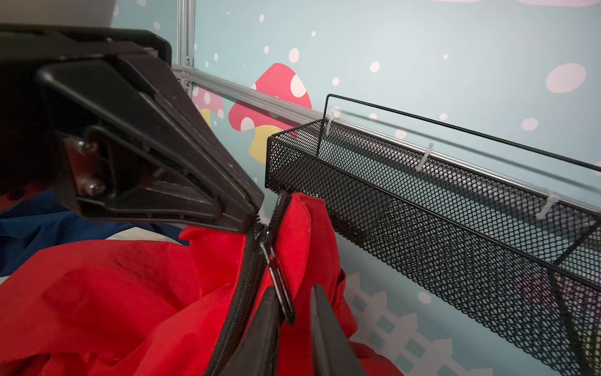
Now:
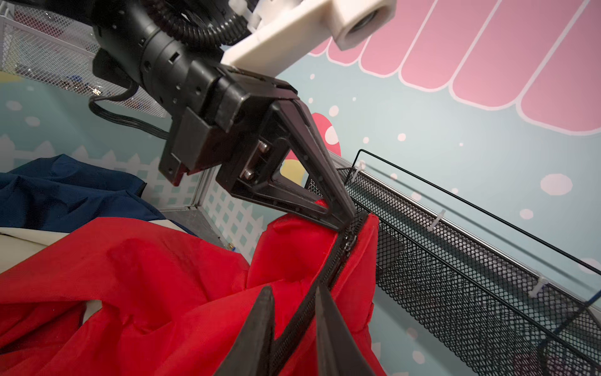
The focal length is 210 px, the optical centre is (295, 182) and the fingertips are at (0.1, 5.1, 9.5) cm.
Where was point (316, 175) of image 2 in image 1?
[180, 168]
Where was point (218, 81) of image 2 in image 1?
out of view
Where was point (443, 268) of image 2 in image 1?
[429, 218]
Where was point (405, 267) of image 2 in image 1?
[389, 225]
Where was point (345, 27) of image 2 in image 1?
out of view
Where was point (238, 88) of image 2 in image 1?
out of view
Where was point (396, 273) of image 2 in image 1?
[380, 232]
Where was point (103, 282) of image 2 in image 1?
[44, 332]
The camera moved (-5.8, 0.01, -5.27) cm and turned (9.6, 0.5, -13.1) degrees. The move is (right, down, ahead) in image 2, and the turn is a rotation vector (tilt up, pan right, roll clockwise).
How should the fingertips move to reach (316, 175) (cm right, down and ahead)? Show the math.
In image 1: (180, 168)
Lens distortion: small
With the camera's turn undone = (180, 168) rotated by (-9.6, -0.5, 13.1) degrees = (181, 177)
Parallax in x = 181 - 316 = -135 px
Pixels from centre = 181 - 295 = -114 px
Depth = (focal length * move right - pixels from centre * move ahead) / parallax = (210 * (-5.8) - (-114) * (-5.27)) / (-135) = (-1218 - 600.78) / (-135) = -1818.78 / (-135) = 13.5 cm
Right of the camera = (x - centre x) * depth / focal length = (316 - 295) * 13.5 / 210 = 1.4 cm
Down from the camera = (y - centre y) * depth / focal length = (175 - 182) * 13.5 / 210 = -0.5 cm
Offset = (right, down, depth) - fingertips = (1.4, -0.5, 13.5) - (0.1, 5.1, 9.5) = (1.3, -5.6, 4.0) cm
Between the fingers? no
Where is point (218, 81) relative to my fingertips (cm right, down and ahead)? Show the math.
In image 1: out of view, so can't triangulate
Depth by eye ~ 9.7 cm
Right of the camera ~ -3.6 cm
Down from the camera ~ -4.3 cm
Offset = (right, down, depth) - fingertips = (-3.6, -4.3, 9.7) - (0.1, 5.1, 9.5) = (-3.7, -9.4, 0.2) cm
Between the fingers? no
